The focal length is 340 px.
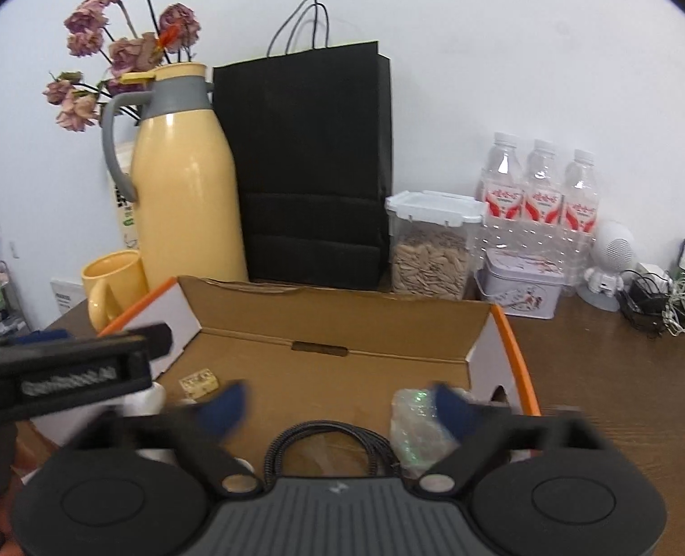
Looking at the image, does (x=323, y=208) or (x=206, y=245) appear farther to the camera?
(x=323, y=208)

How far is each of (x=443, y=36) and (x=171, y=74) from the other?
37.7 cm

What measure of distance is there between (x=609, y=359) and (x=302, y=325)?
36.8 cm

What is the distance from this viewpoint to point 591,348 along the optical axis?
0.325 m

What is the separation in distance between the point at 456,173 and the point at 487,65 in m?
0.186

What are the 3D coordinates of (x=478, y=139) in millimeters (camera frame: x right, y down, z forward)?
(203, -212, 445)

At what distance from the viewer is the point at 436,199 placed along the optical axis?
42.0cm

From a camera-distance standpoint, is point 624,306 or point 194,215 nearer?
point 194,215

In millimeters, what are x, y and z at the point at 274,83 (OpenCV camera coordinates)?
(-90, -264, 391)

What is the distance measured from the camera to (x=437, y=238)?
38.8 centimetres

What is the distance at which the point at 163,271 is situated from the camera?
14.34 inches

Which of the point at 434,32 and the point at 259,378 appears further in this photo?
the point at 434,32

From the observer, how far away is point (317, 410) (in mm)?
264

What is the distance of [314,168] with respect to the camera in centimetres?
41.9

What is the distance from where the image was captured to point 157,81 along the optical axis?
0.957ft

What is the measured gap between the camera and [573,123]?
38.3 cm

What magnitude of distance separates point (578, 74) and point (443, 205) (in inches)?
13.21

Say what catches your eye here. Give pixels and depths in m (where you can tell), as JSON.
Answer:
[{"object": "seed jar", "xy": [430, 247], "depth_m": 0.396}, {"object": "coiled black cable", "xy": [326, 445]}, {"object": "small beige block", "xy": [199, 383], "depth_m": 0.270}, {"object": "clear crinkled wrap", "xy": [414, 425]}, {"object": "tin", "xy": [520, 288], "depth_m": 0.379}]
